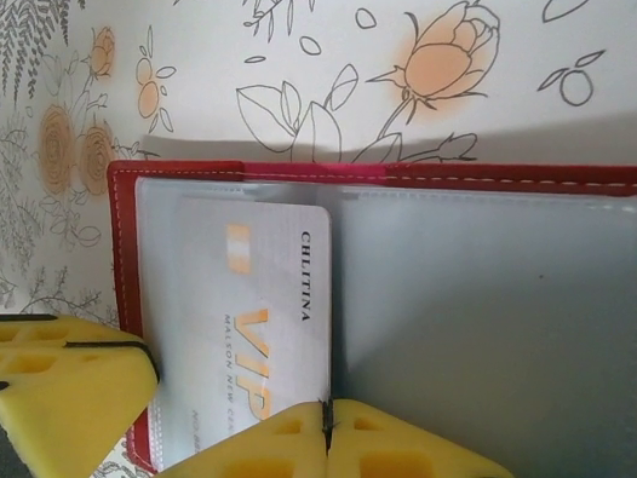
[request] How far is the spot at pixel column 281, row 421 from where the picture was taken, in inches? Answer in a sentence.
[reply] In camera coordinates, the spot at pixel column 281, row 421 has a depth of 3.2in.
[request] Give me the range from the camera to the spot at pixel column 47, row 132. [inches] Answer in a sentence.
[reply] The spot at pixel column 47, row 132 is at a depth of 8.4in.
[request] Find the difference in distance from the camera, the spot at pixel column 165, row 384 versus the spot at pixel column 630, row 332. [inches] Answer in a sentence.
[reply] The depth gap between the spot at pixel column 630, row 332 and the farther spot at pixel column 165, row 384 is 3.1in.
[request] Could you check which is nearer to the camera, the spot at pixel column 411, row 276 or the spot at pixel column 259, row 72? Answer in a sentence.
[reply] Between the spot at pixel column 259, row 72 and the spot at pixel column 411, row 276, the nearer to the camera turns out to be the spot at pixel column 411, row 276.
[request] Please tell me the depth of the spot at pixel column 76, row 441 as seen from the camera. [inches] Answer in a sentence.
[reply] Seen from the camera, the spot at pixel column 76, row 441 lies at a depth of 4.7in.
